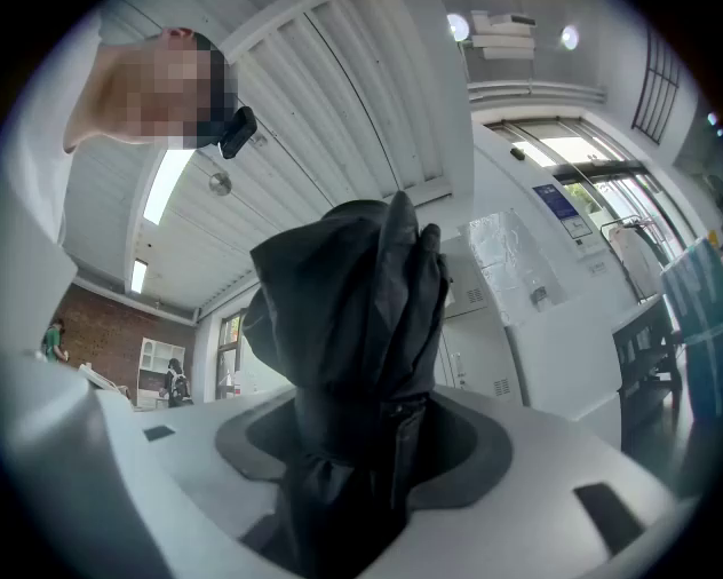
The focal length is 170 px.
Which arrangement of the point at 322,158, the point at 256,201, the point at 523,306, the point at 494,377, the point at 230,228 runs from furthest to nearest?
the point at 230,228
the point at 256,201
the point at 322,158
the point at 523,306
the point at 494,377

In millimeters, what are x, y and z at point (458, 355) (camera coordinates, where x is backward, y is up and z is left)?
(-698, -299, -440)

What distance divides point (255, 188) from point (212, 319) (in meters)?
3.020

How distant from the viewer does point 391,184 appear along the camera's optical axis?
168.2cm

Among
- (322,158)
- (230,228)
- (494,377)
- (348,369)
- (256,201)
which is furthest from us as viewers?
(230,228)

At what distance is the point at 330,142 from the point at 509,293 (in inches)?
67.16

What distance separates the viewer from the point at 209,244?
1.832 m

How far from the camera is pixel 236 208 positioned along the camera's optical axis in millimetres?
1543

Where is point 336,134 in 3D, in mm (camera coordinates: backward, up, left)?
(-1157, 1291, 207)

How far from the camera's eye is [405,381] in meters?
0.070

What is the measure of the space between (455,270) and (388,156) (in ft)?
4.252

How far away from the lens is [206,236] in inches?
67.43

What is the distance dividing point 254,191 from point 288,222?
1.717 ft

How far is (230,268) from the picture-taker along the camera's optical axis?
232.3cm

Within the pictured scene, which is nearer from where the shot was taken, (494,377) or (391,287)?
(391,287)

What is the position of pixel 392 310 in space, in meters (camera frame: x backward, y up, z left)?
(-0.068, -0.008, -0.012)

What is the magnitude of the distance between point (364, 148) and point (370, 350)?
1784mm

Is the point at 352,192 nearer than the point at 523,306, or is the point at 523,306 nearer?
the point at 523,306

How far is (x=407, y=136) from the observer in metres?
1.235

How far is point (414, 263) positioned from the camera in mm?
75

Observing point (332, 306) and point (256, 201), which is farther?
point (256, 201)

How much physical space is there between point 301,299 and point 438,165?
209.9 cm

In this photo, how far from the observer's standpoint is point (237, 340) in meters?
2.714
